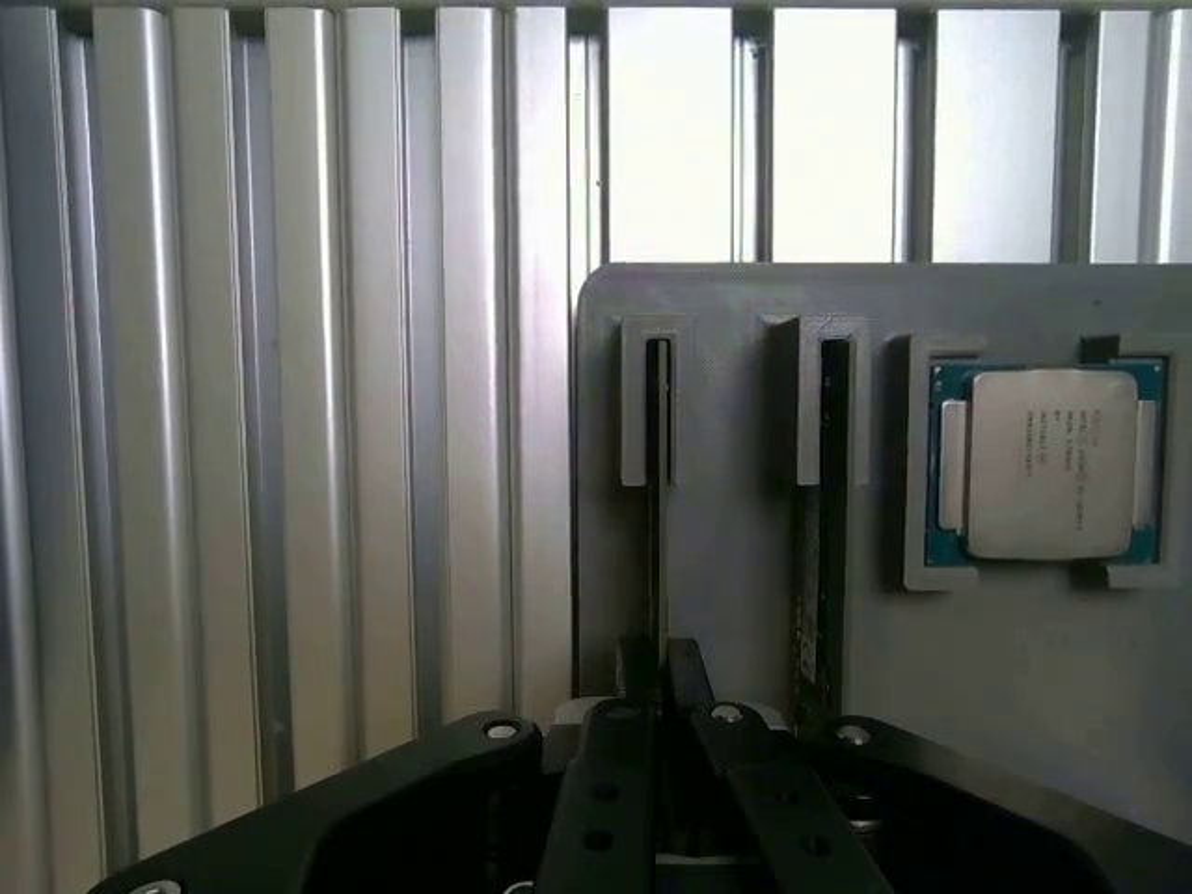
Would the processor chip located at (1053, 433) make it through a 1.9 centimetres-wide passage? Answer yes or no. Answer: No.
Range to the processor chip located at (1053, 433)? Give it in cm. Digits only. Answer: 15.7
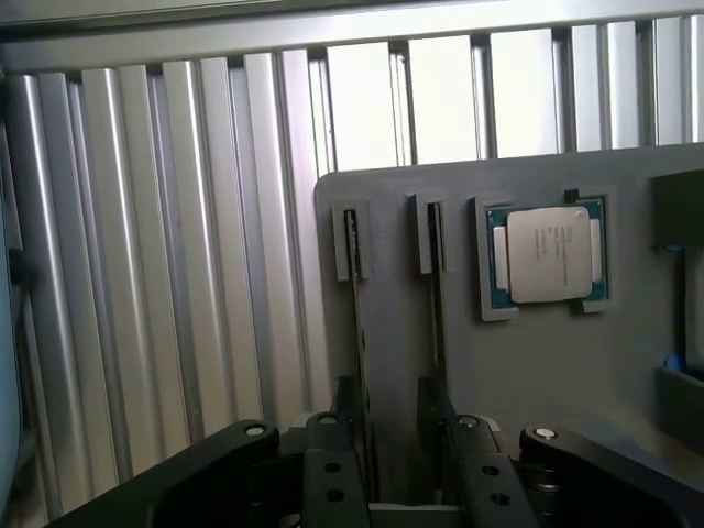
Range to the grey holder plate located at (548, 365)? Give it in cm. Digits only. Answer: 21.3
